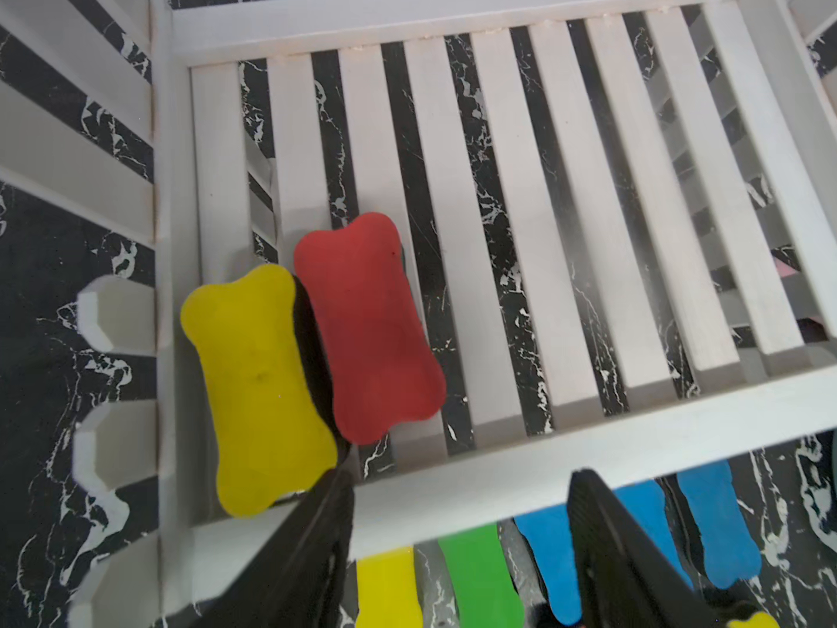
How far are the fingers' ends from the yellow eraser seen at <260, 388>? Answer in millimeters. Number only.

74

